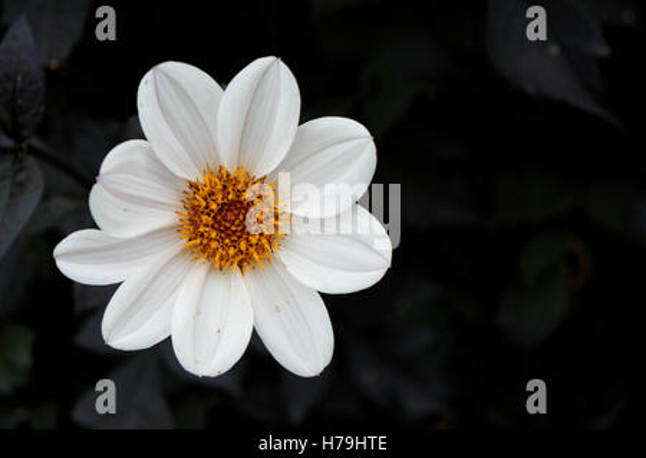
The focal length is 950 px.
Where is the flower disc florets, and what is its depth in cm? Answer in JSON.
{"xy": [231, 218], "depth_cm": 25.5}
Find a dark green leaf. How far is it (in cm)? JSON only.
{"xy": [129, 398], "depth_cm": 29.7}
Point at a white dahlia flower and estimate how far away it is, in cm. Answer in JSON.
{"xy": [228, 221], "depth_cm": 25.5}
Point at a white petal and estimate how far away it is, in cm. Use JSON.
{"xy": [109, 254], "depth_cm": 24.1}
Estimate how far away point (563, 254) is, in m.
0.331
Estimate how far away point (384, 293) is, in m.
0.332
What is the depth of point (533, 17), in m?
0.260
